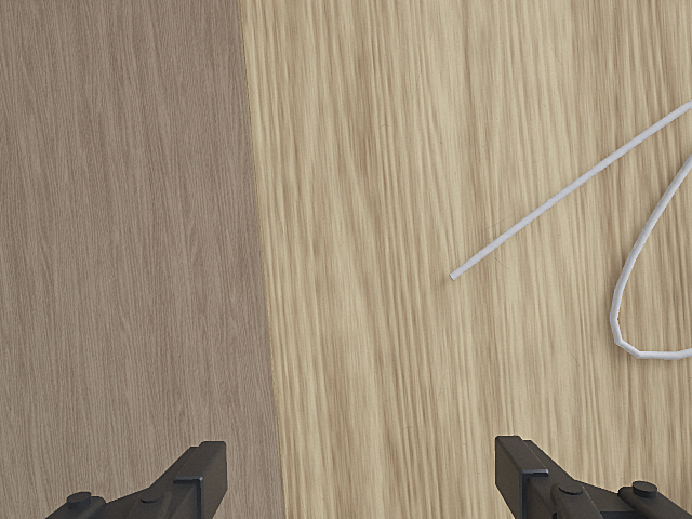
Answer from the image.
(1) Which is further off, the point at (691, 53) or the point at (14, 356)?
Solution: the point at (14, 356)
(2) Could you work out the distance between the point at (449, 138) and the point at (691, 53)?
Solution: 15.2 centimeters
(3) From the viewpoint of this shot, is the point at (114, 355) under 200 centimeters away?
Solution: yep
